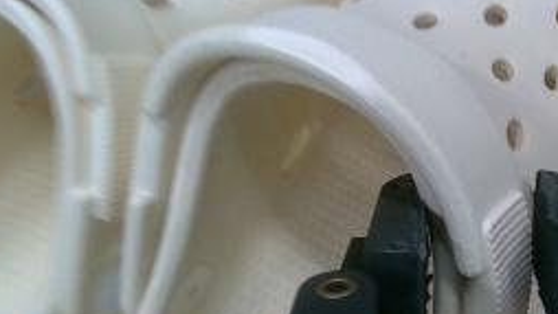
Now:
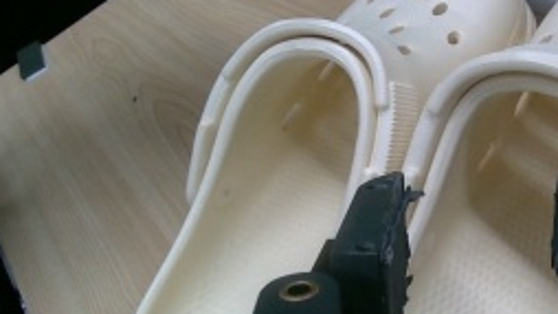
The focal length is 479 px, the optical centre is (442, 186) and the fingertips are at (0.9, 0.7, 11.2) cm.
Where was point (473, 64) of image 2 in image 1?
[190, 46]
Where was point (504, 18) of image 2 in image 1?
out of view
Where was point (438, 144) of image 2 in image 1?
[177, 154]
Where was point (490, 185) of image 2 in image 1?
[303, 184]
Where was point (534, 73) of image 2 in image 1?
[280, 63]
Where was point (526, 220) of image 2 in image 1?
[348, 229]
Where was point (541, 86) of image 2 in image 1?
[303, 79]
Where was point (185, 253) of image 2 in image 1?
out of view
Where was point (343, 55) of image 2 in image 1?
[20, 16]
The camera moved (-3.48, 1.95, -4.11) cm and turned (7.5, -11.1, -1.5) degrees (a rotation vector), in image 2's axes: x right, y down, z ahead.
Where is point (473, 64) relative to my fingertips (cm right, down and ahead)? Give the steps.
Match in image 1: (190, 46)
Lens distortion: small
With the camera's turn undone = (190, 46) rotated by (-7.5, 11.1, 1.5) degrees = (306, 115)
Shift in x = 306 − 473 = -167 px
Pixels from centre = 306 − 442 = -136 px
Depth = (focal length × move right − pixels from centre × move ahead) / shift = (479 × (-3.48) − (-136) × (-4.11)) / (-167) = (-1666.92 − 558.96) / (-167) = -2225.88 / (-167) = 13.3 cm
Right of the camera = (x − centre x) × depth / focal length = (473 − 442) × 13.3 / 479 = 0.9 cm
Down from the camera = (y − centre y) × depth / focal length = (64 − 186) × 13.3 / 479 = -3.4 cm
Offset = (right, down, depth) − fingertips = (0.9, -3.4, 13.3) − (0.9, 0.7, 11.2) = (0.0, -4.1, 2.1) cm
Between the fingers? no
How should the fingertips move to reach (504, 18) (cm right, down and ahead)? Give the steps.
Match in image 1: out of view, so can't triangulate
Estimated depth ≈ 21.8 cm
Right of the camera = (x − centre x) × depth / focal length = (504 − 442) × 21.8 / 479 = 2.8 cm
Down from the camera = (y − centre y) × depth / focal length = (18 − 186) × 21.8 / 479 = -7.6 cm
Offset = (right, down, depth) − fingertips = (2.8, -7.6, 21.8) − (0.9, 0.7, 11.2) = (1.9, -8.3, 10.6) cm
Between the fingers? no
